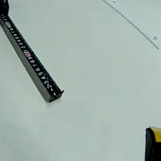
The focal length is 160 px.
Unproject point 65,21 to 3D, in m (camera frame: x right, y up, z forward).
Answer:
(-0.037, 0.151, 0.403)

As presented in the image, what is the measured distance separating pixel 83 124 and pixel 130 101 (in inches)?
4.67

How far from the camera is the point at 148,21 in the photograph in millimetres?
564

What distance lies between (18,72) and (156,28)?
0.52 m

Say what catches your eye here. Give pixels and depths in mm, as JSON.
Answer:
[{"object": "blade", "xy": [28, 58], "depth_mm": 294}]

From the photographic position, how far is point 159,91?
378 millimetres

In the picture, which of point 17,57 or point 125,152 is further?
point 17,57

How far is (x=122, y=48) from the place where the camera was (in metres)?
0.42

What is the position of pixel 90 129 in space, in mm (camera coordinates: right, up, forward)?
(20, -84, 272)

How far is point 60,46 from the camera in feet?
1.15

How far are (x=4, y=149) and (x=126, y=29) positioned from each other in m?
0.45

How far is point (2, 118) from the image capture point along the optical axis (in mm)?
231

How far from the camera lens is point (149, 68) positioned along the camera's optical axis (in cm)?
41.1

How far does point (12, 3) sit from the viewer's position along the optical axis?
15.19 inches

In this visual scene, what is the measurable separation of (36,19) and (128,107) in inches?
11.73

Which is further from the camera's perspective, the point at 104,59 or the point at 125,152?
the point at 104,59

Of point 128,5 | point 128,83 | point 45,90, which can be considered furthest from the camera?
point 128,5

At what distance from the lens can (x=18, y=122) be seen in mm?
237
